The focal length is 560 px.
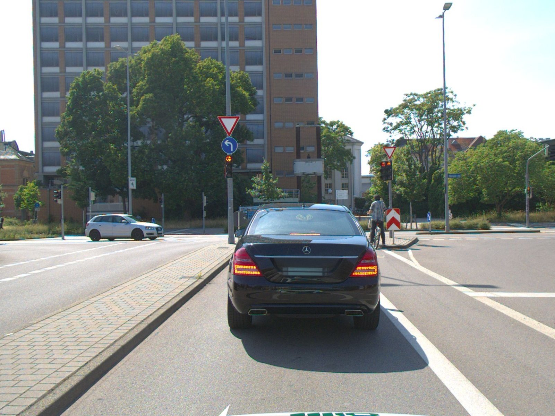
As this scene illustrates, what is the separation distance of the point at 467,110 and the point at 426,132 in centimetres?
604

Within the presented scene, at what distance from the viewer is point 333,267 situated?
5.99 metres

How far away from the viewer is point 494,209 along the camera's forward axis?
176ft

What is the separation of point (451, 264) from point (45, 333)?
11.0 m

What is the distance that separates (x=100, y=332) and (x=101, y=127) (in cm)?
5532

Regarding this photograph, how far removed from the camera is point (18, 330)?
7.02 metres

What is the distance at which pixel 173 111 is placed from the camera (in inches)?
2322

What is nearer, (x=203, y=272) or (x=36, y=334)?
(x=36, y=334)

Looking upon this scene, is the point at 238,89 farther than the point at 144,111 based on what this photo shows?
Yes

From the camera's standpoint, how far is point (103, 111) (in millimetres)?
61274

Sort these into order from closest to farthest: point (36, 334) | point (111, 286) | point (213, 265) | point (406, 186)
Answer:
1. point (36, 334)
2. point (111, 286)
3. point (213, 265)
4. point (406, 186)

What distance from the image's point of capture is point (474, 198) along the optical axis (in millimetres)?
60704

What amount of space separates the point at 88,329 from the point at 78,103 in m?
57.1

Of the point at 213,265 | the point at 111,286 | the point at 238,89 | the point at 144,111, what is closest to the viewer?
the point at 111,286

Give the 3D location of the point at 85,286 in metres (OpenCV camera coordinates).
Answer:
(-3.70, 1.44, 11.02)

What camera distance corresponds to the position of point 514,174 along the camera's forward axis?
155 ft

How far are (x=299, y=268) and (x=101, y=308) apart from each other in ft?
10.6

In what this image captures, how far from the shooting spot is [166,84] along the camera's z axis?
59.1 m

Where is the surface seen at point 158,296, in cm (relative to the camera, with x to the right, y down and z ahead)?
(-183, 130, 873)

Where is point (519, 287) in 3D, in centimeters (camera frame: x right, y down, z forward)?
(455, 144, 1035)

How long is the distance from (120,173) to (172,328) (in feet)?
168

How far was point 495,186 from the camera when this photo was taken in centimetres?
4828
